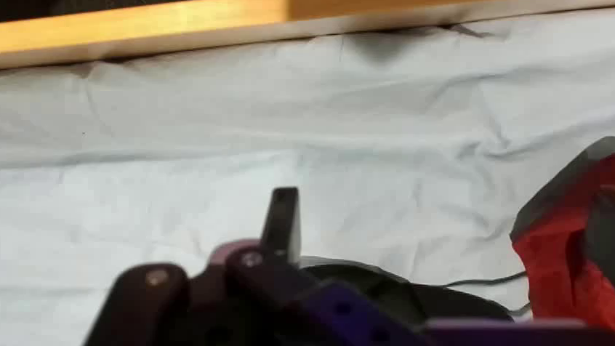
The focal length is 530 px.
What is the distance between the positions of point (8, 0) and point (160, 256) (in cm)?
113.3

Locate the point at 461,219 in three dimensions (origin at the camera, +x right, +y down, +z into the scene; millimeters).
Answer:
(139, 42, 471)

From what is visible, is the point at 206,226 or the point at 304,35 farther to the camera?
the point at 206,226

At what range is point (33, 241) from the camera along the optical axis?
57.8 centimetres

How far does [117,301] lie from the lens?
105 mm

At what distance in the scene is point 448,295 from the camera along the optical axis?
491 mm

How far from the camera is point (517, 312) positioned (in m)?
0.481

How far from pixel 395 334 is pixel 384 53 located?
37.8 centimetres

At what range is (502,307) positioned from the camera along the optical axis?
0.486 meters

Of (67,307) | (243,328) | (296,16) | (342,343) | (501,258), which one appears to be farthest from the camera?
(67,307)

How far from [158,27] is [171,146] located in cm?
12.7

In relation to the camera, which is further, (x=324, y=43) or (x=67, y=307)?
(x=67, y=307)

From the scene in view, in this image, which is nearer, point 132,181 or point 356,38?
point 356,38

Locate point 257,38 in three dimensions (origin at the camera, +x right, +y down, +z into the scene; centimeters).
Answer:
(-4.1, -11.2, 44.3)

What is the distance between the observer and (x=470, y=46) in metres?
0.422

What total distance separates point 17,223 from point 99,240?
0.302 ft

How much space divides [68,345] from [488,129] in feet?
1.601

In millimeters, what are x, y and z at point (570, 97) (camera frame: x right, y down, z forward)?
(212, -61, 415)

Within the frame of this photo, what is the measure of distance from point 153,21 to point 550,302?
401 millimetres

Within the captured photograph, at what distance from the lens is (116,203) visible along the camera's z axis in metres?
0.546

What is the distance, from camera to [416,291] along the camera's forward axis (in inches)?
19.51

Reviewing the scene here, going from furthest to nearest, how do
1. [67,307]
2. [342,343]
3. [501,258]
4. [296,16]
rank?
[67,307] → [501,258] → [296,16] → [342,343]

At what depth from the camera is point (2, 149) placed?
21.96 inches
